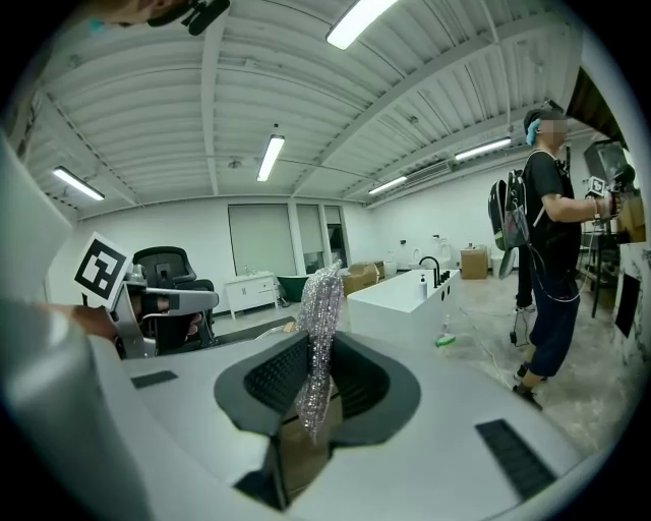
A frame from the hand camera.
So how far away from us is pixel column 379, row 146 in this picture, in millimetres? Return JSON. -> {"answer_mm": 2452}
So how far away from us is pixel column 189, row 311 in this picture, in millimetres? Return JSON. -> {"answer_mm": 146}
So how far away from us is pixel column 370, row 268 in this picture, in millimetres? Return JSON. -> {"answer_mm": 3375}
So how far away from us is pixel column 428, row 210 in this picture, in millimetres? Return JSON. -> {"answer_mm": 3851}
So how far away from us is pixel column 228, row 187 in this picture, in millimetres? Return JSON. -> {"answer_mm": 3005}
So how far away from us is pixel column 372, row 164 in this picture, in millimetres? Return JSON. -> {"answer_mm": 3154}
